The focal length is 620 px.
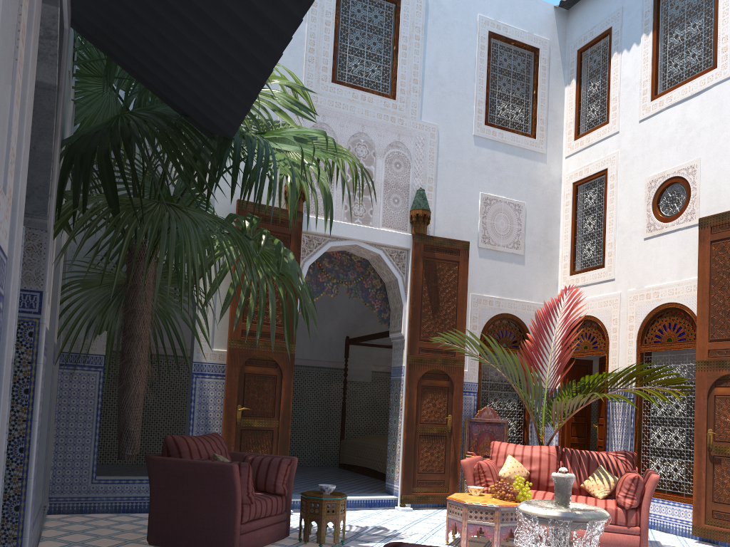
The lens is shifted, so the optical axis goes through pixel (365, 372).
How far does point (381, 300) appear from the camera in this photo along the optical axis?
600cm

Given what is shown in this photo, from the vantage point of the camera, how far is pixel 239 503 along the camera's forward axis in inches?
139

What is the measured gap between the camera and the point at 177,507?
365 centimetres

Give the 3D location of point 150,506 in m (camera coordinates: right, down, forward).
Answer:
(-1.28, 0.80, 3.73)

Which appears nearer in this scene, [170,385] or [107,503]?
[107,503]

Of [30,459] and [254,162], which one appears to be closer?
[30,459]

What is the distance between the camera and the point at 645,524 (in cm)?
419

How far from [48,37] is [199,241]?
0.93 metres

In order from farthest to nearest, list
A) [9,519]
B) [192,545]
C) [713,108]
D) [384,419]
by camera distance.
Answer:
[384,419] → [713,108] → [192,545] → [9,519]

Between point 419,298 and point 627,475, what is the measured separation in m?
2.41

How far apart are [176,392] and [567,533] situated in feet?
19.2

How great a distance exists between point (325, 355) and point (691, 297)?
4619mm

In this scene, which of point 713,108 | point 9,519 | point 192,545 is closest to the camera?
point 9,519

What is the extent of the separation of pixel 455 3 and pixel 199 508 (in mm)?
5395

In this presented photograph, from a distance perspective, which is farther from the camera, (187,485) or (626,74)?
(626,74)

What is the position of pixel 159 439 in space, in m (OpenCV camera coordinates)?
(-2.47, 0.81, 7.49)

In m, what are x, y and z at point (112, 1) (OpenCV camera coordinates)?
(-0.99, -1.46, 2.46)

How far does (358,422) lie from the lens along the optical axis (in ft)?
28.1

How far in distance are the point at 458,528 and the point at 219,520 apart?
1.56m

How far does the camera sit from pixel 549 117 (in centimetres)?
656

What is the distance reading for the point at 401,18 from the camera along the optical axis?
5853 millimetres

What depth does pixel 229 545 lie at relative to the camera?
3.51 metres

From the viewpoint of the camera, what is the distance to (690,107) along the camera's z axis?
522 cm
